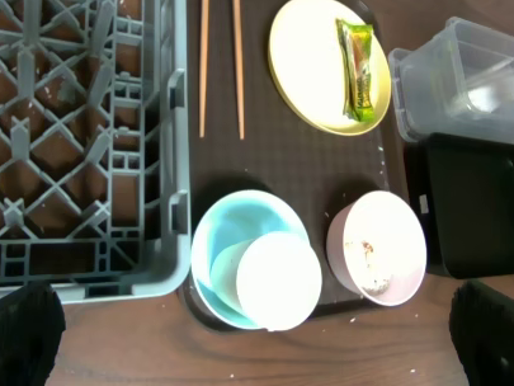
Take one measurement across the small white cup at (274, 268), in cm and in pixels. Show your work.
Real size ≈ 7.4 cm
Opposite edges: (244, 314), (296, 236)
Apparent size = √((296 - 244)² + (314 - 236)²) = 94 px
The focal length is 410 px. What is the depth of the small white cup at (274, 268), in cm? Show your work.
Depth = focal length × real size / apparent size = 410 × 7.4 / 94 = 32.3 cm
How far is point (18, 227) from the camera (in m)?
0.315
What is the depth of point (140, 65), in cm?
39.8
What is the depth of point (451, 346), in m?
0.517
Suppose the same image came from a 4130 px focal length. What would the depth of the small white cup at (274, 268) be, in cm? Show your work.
Depth = focal length × real size / apparent size = 4130 × 7.4 / 94 = 325.1 cm
